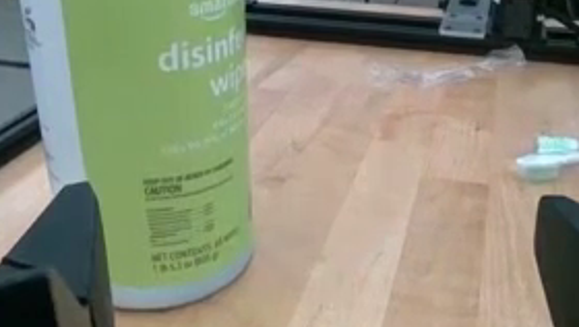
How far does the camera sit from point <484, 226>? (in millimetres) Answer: ~425mm
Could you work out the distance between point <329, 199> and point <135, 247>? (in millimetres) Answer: ~154mm
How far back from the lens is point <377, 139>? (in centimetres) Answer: ~54cm
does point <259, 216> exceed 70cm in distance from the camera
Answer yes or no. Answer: No
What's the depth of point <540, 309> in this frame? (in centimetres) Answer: ~35cm
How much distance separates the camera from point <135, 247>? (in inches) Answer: ~14in
